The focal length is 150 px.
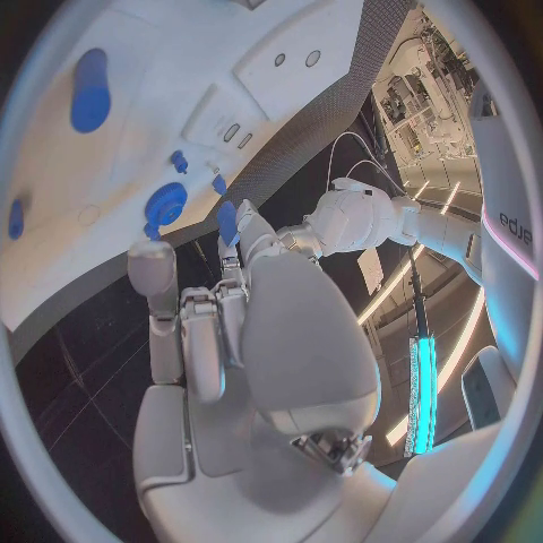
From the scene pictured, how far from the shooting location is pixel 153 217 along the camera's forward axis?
0.159 metres

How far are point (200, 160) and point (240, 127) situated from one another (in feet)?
0.200

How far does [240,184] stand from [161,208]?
228mm

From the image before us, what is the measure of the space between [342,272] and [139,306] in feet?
4.235

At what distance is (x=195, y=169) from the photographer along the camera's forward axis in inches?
6.91

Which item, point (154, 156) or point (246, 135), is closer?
point (154, 156)

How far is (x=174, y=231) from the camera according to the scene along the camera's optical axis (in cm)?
28.5

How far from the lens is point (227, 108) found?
0.388ft

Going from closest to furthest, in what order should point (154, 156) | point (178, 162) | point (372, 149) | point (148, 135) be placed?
point (148, 135) < point (154, 156) < point (178, 162) < point (372, 149)

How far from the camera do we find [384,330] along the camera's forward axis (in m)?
2.417

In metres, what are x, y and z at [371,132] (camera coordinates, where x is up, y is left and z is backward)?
(0.521, -0.495, -0.503)

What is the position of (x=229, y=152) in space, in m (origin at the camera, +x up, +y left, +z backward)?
(0.135, 0.053, -0.188)

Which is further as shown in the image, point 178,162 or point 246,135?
point 246,135

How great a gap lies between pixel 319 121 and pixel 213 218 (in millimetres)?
349

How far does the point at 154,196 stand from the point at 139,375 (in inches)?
28.27

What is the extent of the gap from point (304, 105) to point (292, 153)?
0.201m

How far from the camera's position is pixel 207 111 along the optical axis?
106mm

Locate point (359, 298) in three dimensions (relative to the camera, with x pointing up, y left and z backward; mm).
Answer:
(-176, -754, -1103)

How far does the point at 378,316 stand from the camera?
287.9cm

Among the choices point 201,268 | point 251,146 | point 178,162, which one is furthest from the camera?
point 201,268

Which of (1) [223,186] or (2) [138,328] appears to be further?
(2) [138,328]

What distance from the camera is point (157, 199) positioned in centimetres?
14.8

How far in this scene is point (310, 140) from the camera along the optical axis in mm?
375
